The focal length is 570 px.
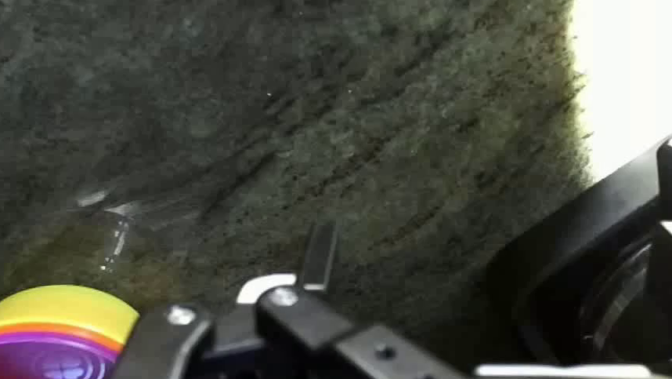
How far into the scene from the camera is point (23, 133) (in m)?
0.30

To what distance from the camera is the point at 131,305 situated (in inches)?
14.18

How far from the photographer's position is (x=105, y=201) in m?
0.33

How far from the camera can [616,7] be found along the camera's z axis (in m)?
0.31

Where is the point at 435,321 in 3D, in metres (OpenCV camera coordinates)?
(0.071, 0.093, 0.402)

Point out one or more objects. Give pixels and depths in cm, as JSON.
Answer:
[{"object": "counter", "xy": [348, 56], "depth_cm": 30.4}, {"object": "stacked bowls", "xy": [20, 378], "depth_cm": 35.8}]

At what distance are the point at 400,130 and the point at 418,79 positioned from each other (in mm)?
31

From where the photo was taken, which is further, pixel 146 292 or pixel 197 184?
pixel 146 292

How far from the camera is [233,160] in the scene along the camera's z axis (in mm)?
325

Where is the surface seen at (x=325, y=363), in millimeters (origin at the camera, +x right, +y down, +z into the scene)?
(-2, 28, 93)

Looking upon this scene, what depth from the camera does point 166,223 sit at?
337mm

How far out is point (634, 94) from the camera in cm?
33.8

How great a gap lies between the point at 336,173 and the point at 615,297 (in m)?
0.19

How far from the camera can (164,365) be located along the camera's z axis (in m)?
0.10

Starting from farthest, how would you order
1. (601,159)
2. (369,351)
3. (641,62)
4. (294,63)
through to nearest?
(601,159), (641,62), (294,63), (369,351)

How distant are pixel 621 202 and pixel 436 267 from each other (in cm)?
12.4

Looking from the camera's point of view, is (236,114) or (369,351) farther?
(236,114)

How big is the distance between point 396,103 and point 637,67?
148mm
